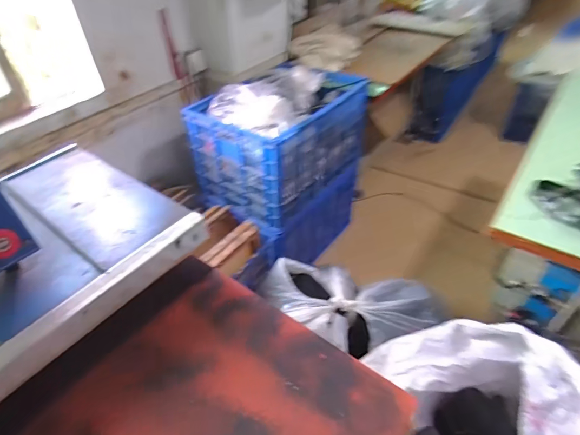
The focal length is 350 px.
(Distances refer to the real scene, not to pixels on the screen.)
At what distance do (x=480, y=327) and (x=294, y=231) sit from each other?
0.73 metres

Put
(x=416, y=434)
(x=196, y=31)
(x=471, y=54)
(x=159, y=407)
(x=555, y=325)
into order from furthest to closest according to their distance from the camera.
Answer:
(x=471, y=54)
(x=196, y=31)
(x=555, y=325)
(x=416, y=434)
(x=159, y=407)

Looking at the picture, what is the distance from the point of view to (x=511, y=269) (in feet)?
4.26

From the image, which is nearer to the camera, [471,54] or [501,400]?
[501,400]

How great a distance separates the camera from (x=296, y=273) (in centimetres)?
123.9

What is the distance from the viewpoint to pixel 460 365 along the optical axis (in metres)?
1.00

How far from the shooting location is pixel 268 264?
137.6 cm

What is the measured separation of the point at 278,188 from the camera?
4.083 ft

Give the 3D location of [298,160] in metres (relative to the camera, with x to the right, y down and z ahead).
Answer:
(0.028, -0.210, 1.310)

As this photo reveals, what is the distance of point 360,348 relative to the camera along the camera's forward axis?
1121 mm

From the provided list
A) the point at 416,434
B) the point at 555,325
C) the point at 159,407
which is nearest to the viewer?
the point at 159,407

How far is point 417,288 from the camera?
4.273 feet

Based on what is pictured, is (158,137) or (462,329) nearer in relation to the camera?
(462,329)

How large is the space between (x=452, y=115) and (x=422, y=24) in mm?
618

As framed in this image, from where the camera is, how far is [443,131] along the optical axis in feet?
8.19

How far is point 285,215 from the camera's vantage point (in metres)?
1.40

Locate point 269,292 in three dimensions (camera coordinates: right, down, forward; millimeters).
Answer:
(-76, 264, 1244)

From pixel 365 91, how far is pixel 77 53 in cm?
107.0

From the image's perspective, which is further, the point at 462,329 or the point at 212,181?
the point at 212,181

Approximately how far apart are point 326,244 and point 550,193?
0.98 m

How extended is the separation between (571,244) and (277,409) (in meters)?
0.78

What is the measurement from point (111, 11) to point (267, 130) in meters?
0.66

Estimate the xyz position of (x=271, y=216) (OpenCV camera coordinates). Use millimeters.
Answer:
(-75, -5, 1337)
